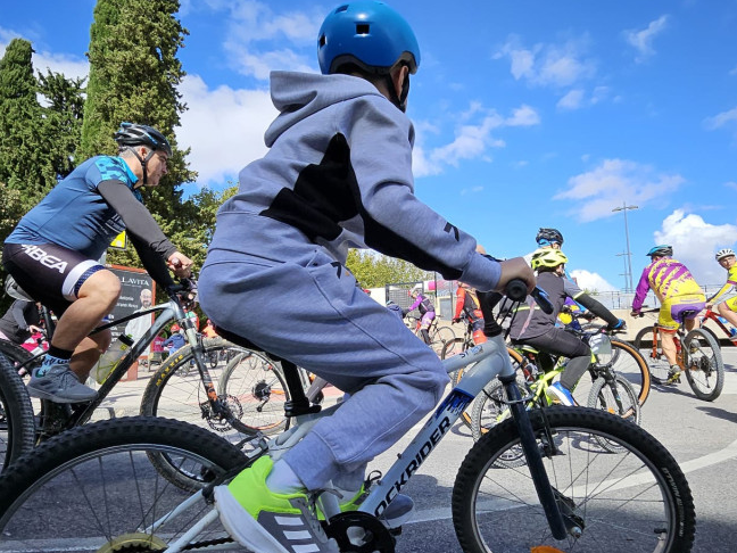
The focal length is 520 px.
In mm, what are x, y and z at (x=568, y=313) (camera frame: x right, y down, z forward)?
(2276, 425, 6004)

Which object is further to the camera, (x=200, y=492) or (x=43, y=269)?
(x=43, y=269)

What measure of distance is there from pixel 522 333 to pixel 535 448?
2927 millimetres

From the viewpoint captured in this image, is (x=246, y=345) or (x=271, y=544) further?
(x=246, y=345)

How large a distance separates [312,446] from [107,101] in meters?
26.6

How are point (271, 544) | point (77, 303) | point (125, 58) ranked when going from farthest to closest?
point (125, 58), point (77, 303), point (271, 544)

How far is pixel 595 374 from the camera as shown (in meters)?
4.78

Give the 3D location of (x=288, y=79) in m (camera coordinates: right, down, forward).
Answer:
(-0.25, -0.62, 1.66)

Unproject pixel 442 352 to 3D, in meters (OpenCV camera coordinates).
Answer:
(1.30, 1.32, 9.14)

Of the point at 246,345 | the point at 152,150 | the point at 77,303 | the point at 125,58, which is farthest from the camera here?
the point at 125,58

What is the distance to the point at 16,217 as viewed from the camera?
23147mm

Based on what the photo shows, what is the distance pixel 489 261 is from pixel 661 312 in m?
7.20

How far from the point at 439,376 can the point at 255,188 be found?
77 centimetres

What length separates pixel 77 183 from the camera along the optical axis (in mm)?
2918

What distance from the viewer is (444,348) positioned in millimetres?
8726

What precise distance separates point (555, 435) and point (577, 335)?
3237mm

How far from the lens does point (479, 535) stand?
5.94 ft

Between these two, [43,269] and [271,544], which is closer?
[271,544]

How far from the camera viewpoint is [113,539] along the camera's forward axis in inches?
57.0

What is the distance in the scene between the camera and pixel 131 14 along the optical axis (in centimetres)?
2403

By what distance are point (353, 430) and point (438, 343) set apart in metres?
14.3

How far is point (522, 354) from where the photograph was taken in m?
4.77

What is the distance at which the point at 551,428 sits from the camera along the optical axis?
185cm
